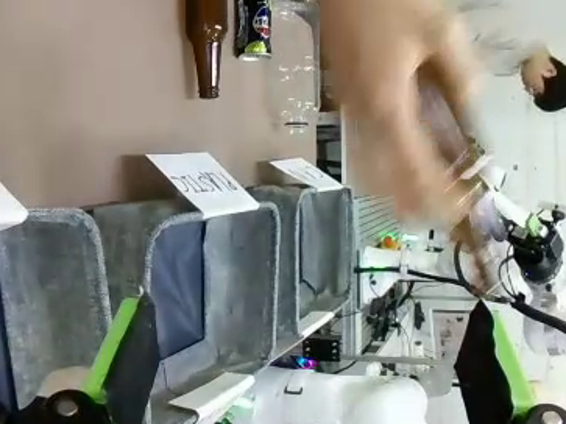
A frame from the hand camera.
<question>Please compute the straight-line distance between the dark can seen at (254, 24) and the spot at (25, 373). [centimeters] Tell me briefly.</question>
<answer>Close to 58.7cm.</answer>
<question>From the spot at (222, 393), how far is the spot at (390, 272)? [centimeters] Tell me briefly.</question>
<answer>Best guess: 143.2cm.</answer>
<question>Estimate the depth separation of the spot at (449, 332) relative to the spot at (100, 92). [centimeters] Answer in a sentence.</question>
<answer>The spot at (449, 332) is 204.8cm farther back.</answer>
<question>Which is at a greater distance from the camera, the dark can seen at (254, 24) or the spot at (25, 373)? Answer in a sentence.</question>
<answer>The dark can seen at (254, 24) is the farther one.</answer>
<question>Work out how far the spot at (100, 92) is from the spot at (86, 410). [centimeters] Answer in a sentence.</question>
<answer>That's roughly 50.2cm.</answer>
<question>What's the as-the-crow-flies distance from the spot at (449, 332) to the spot at (170, 44)? [centimeters] Tell me briefly.</question>
<answer>~229.2cm</answer>
<question>Estimate how far from the lens the spot at (86, 410) is. [centimeters] Answer in a sentence.</question>
<answer>I'd say 10.1cm.</answer>
